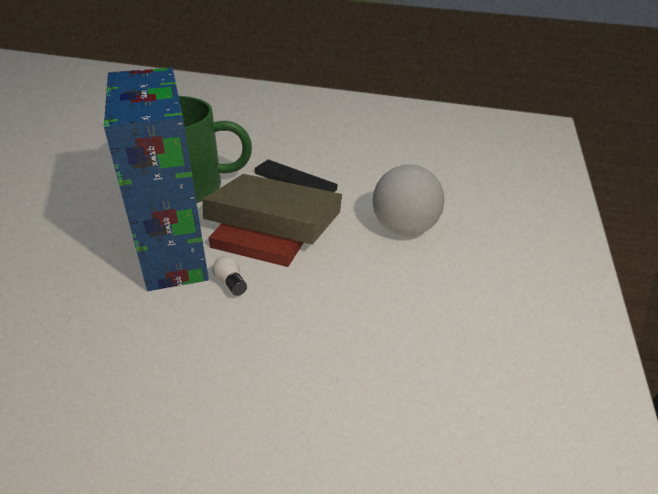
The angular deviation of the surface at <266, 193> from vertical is 79°.
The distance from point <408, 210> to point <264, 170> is 19.3 cm.
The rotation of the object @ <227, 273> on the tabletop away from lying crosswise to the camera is 58°.
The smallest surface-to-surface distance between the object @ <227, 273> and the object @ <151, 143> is 0.4 cm.
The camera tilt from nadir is 52°.
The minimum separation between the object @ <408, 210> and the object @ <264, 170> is 6.3 cm.
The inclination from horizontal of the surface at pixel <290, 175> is 1°.
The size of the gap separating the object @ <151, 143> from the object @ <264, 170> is 9.7 cm.
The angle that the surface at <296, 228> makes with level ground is 79°.
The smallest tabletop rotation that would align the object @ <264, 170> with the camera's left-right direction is 33°.
